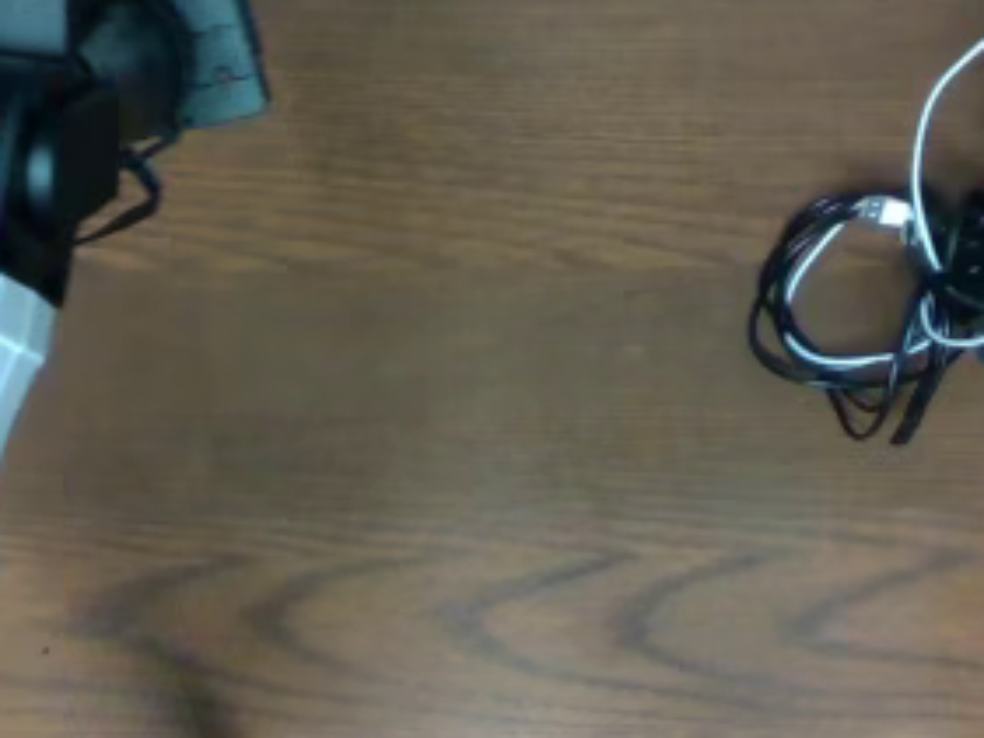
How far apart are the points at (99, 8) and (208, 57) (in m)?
0.064
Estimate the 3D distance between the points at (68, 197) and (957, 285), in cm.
52.9
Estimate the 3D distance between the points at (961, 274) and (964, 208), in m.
0.040
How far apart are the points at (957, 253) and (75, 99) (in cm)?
53.3
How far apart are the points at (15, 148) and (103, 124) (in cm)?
5.0
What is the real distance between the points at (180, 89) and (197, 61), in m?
0.017
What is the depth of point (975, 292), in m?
0.838
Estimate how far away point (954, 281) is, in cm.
83.7
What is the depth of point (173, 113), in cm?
60.0
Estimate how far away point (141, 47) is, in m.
0.538
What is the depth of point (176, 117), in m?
0.600
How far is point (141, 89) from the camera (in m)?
0.529
